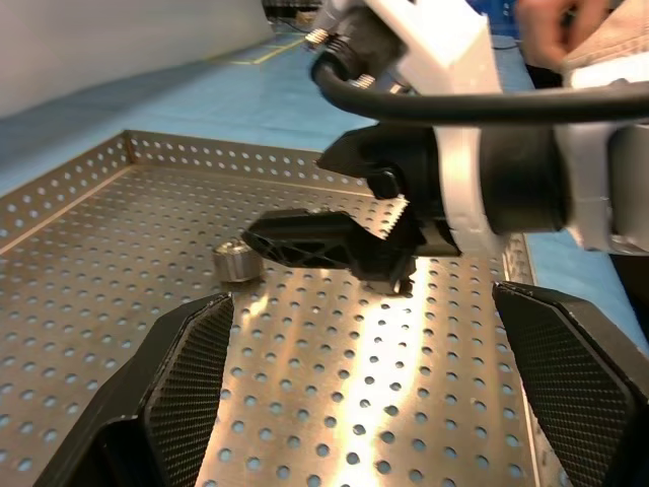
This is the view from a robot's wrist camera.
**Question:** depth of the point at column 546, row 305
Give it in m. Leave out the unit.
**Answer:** 0.081

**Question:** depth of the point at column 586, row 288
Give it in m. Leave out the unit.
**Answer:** 0.275

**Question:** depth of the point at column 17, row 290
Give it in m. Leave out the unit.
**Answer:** 0.260

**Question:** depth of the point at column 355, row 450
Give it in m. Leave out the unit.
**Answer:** 0.184

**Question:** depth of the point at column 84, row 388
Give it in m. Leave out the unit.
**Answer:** 0.206

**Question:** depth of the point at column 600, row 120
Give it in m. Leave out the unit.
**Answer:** 0.079

